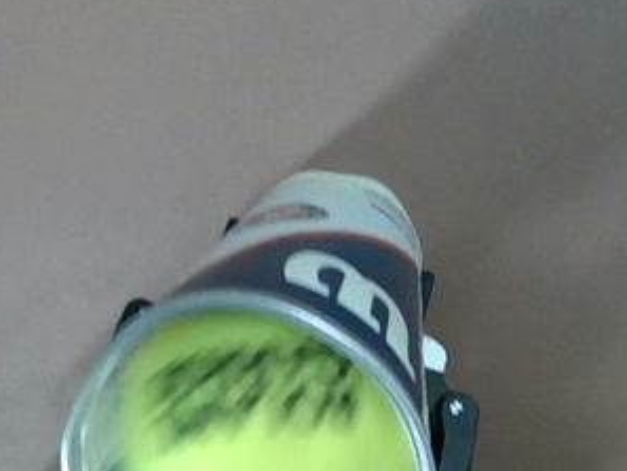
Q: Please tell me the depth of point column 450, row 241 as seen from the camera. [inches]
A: It's roughly 13.9 in from the lens.
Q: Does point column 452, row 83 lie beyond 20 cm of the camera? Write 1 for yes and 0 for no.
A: 1
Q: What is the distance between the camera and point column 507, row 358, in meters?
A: The depth is 0.361 m.
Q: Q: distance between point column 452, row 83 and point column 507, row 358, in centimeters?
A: They're about 12.0 cm apart.
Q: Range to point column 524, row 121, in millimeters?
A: 339 mm from the camera.
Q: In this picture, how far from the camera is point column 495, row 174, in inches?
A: Point column 495, row 174 sits about 13.6 in away.
